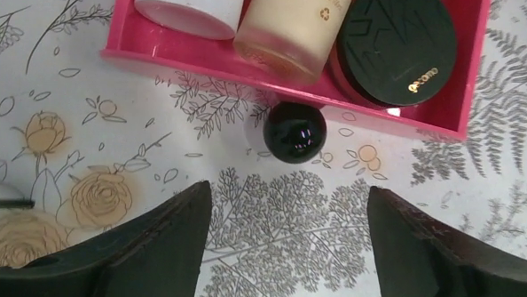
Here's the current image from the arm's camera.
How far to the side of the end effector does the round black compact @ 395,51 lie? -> 5.1 centimeters to the right.
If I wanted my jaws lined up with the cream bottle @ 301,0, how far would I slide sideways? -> 0.5 centimeters to the right.
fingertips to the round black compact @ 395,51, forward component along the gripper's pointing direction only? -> 7.4 centimeters.
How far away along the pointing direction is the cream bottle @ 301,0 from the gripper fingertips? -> 7.0 centimeters.
